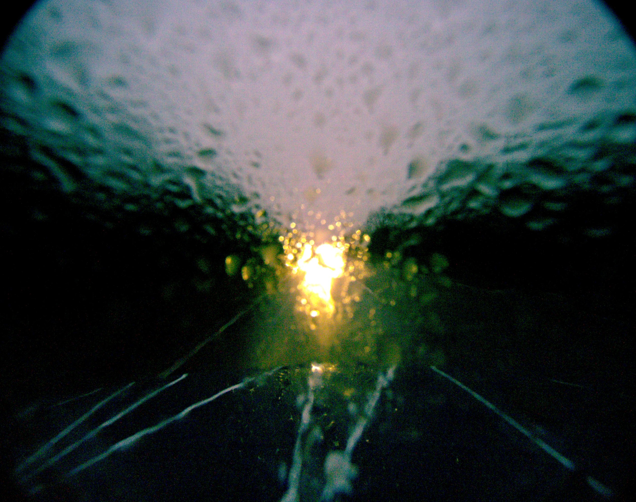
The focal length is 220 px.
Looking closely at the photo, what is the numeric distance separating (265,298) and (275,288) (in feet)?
6.72

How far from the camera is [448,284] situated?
1003 centimetres

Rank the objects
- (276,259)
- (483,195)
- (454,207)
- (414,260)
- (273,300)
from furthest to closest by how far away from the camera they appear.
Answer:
(276,259) → (414,260) → (454,207) → (483,195) → (273,300)

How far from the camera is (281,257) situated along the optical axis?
41041 mm

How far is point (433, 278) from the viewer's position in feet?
38.6

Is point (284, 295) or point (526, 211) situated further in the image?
point (526, 211)

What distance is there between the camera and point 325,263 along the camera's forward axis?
85.6 feet

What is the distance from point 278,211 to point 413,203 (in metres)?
25.7

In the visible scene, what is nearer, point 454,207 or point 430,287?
point 430,287

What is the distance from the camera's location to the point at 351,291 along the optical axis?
896 cm

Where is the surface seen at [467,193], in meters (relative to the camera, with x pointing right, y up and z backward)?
(11.18, 4.55, -16.86)

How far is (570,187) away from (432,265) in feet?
29.3

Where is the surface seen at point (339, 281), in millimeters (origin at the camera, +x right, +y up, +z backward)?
(1043, -1474, -11723)

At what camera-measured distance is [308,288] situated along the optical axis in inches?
390

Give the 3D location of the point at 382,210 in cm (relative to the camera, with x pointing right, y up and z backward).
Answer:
(1315, 885, -4645)

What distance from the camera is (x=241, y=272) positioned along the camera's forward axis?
2006 cm

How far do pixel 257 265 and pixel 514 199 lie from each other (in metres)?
22.1

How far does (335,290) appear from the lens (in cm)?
903

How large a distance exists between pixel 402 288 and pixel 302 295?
4149mm

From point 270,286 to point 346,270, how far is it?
27.2 feet

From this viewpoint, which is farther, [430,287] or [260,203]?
[260,203]

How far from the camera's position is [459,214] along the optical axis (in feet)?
53.0

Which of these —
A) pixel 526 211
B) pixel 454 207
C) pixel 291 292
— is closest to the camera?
pixel 291 292
